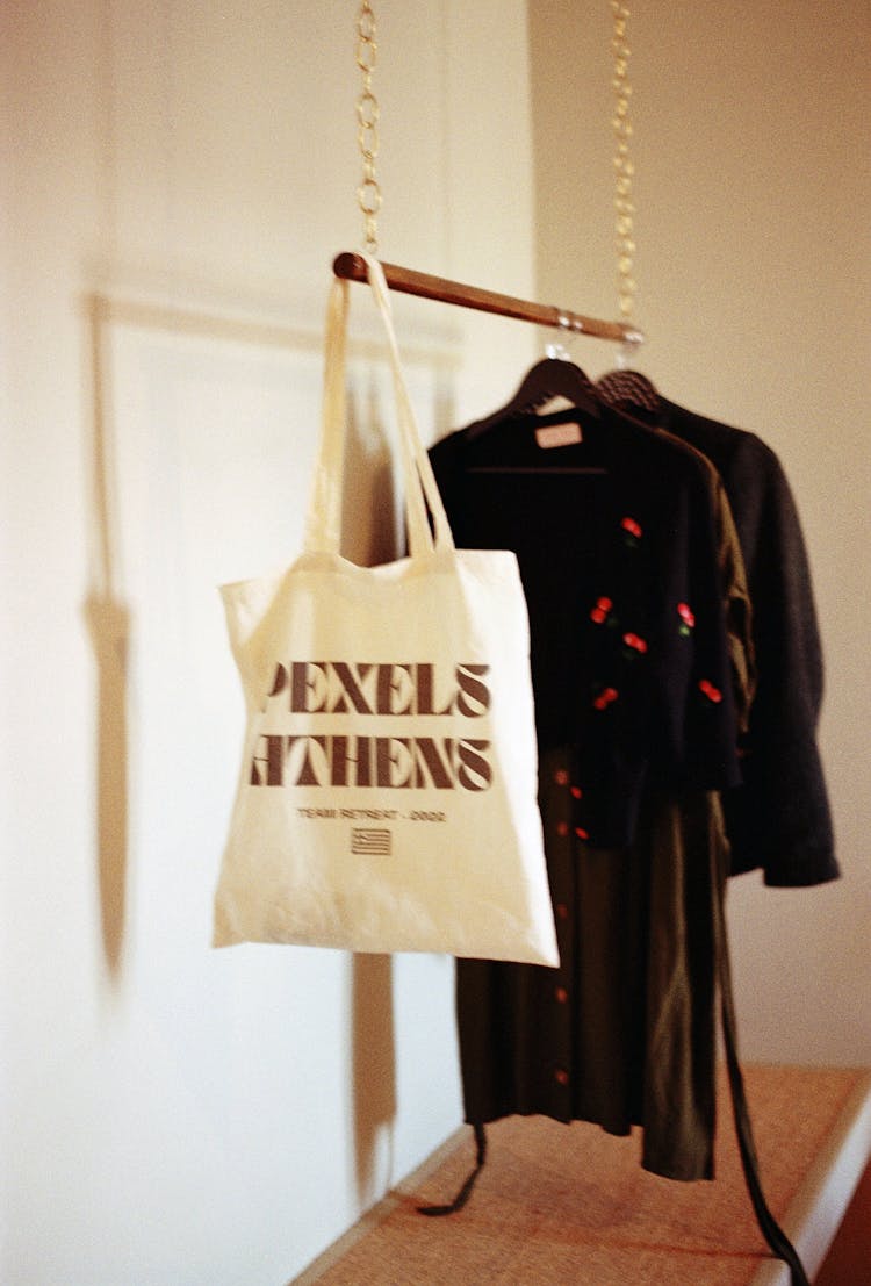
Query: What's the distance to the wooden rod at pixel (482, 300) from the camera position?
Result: about 2271 millimetres
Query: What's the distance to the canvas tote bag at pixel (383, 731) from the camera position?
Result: about 2026 millimetres
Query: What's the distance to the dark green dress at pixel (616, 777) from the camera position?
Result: about 2338 millimetres
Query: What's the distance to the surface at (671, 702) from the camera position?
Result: about 2297 millimetres
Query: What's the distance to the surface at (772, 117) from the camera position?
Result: about 3245 millimetres
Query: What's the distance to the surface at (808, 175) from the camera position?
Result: about 3234 millimetres
